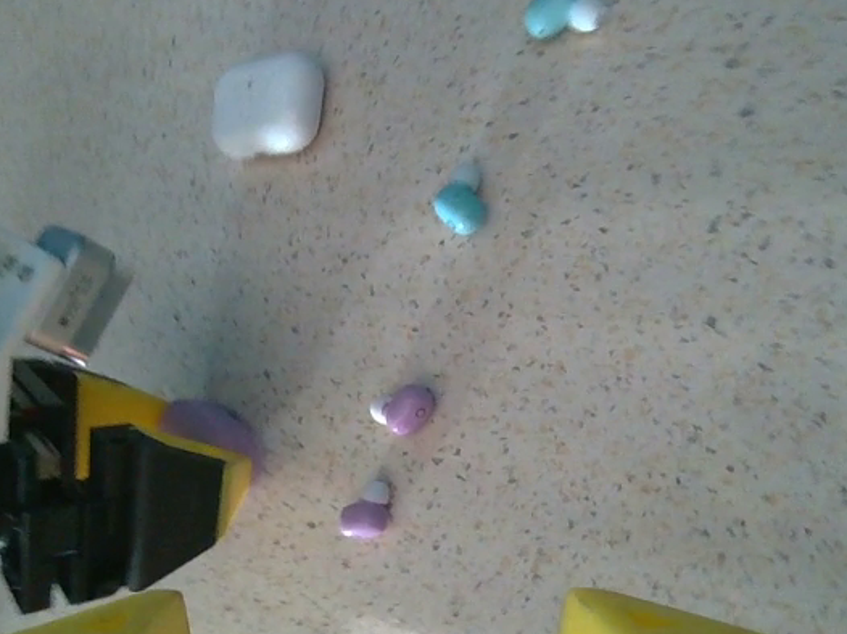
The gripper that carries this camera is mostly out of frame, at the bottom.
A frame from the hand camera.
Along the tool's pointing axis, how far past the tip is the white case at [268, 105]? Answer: 9.5 inches
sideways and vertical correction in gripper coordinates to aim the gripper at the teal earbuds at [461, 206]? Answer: Right 1.4 inches and up 1.1 inches
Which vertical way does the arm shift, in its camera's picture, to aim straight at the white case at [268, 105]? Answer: Up
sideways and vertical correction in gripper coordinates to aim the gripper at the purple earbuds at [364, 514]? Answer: Left 0.1 inches and down 3.5 inches
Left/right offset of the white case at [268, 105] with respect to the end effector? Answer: Left 1.8 inches
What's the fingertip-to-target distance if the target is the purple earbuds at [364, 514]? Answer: 6.6 inches
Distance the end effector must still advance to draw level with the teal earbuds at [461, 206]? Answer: 7.0 inches
